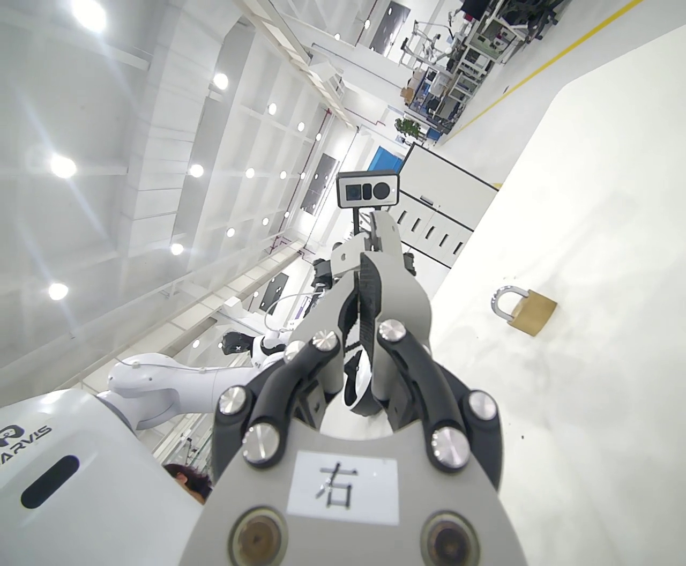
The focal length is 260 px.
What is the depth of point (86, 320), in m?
3.150
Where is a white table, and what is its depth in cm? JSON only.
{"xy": [615, 213], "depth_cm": 23.4}
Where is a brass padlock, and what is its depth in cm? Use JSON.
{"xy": [531, 312], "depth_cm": 26.6}
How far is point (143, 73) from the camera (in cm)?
254.9
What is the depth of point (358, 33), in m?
5.382
